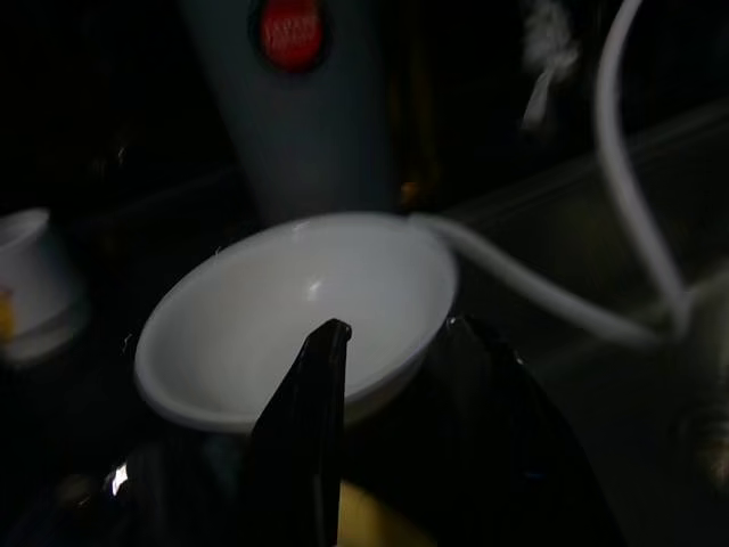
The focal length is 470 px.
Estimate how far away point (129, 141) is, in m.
0.367
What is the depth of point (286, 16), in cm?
24.1
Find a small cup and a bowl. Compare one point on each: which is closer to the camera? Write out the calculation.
Small cup: at (43, 308), depth ≈ 30.4 cm
Bowl: at (221, 341), depth ≈ 24.7 cm
Comparison: 24.7 < 30.4
Closer to the camera: bowl
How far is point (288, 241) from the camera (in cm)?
28.7
